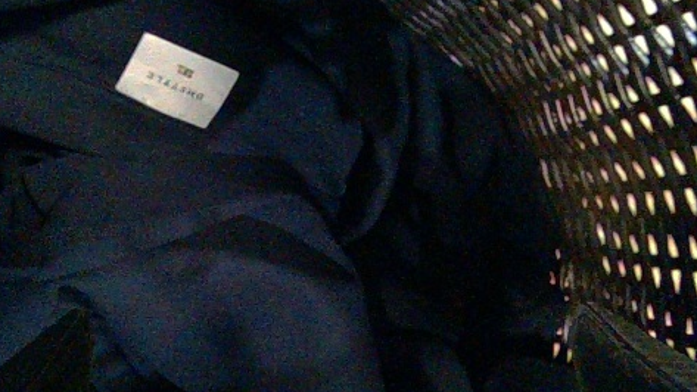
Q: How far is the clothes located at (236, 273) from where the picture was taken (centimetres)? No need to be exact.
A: Around 20 cm
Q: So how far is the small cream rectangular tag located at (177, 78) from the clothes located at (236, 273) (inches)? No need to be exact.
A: Around 3 in
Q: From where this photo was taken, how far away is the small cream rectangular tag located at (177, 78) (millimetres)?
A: Around 209 mm
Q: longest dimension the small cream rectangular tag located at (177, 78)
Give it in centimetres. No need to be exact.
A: Around 4 cm
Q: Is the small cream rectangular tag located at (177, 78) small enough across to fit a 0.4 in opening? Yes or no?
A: No
